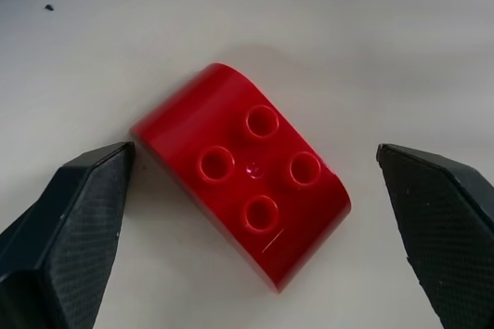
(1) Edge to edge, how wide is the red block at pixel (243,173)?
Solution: The estimated width of the red block at pixel (243,173) is 1.2 inches.
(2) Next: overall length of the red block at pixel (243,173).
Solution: Tip to tip, the red block at pixel (243,173) measures about 2.1 inches.
